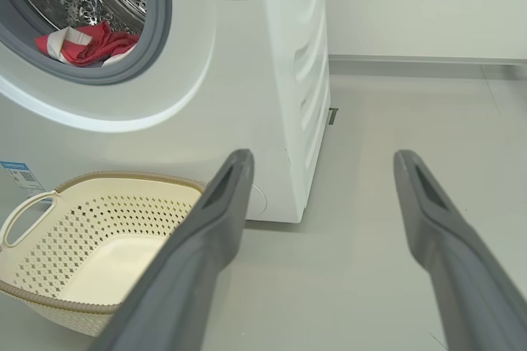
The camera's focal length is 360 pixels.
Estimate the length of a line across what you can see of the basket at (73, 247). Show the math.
True size: about 23.8 cm
Opposite edges: (30, 306), (129, 173)
Size in pixels = sqrt((129 - 30)^2 + (306 - 173)^2) = 166 px
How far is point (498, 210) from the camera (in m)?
0.695
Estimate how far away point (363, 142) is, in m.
0.883
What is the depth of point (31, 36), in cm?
53.0
